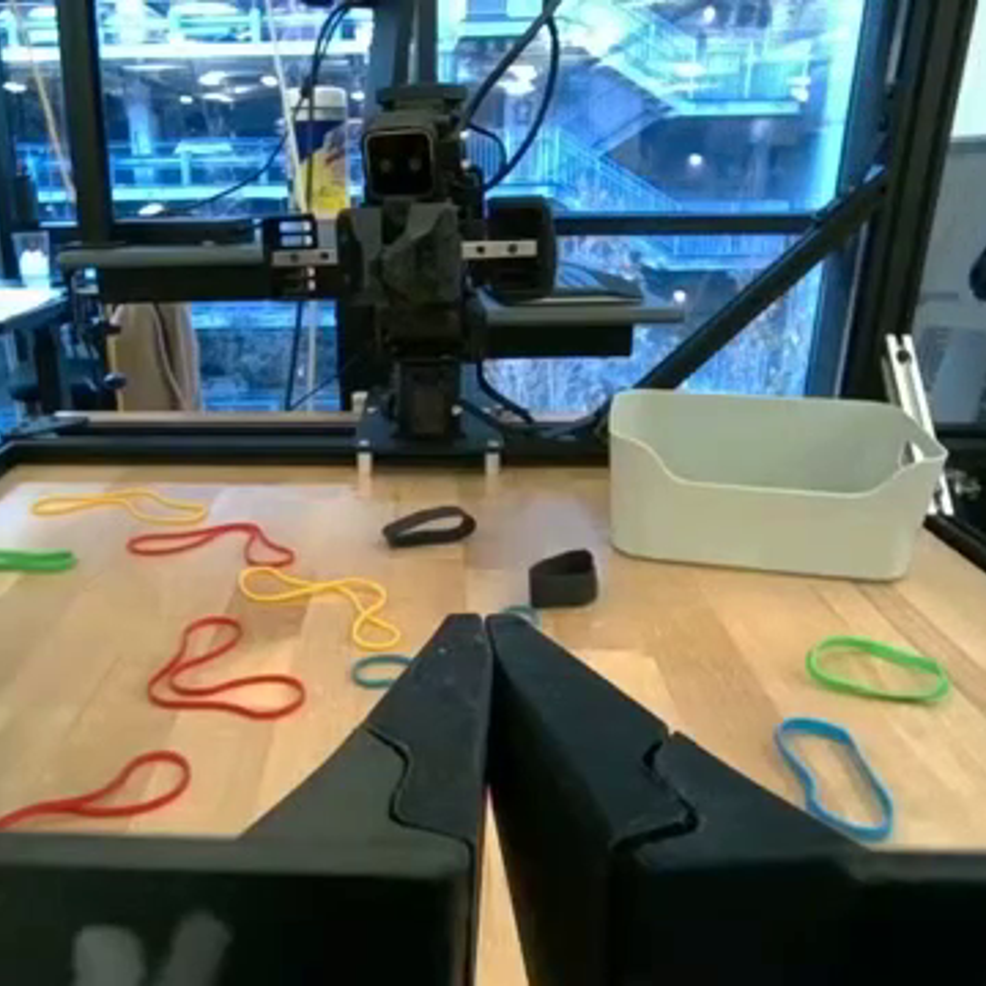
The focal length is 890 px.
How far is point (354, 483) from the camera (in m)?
0.72
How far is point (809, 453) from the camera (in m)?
0.64
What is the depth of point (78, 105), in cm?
103.2
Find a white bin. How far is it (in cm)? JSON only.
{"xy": [784, 502], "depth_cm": 53.0}
